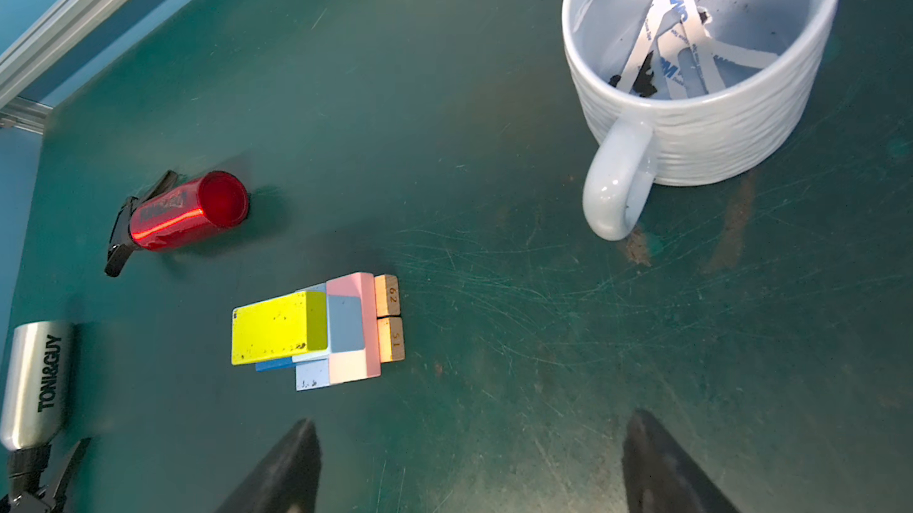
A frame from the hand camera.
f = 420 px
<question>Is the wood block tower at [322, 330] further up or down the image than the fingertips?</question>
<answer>up</answer>
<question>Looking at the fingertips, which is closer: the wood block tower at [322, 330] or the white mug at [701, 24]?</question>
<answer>wood block tower</answer>
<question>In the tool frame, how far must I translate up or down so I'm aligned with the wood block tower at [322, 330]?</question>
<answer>down by 7.6 cm</answer>
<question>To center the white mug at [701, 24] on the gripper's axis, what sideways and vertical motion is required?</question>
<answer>right by 12.6 cm, then up by 6.4 cm</answer>
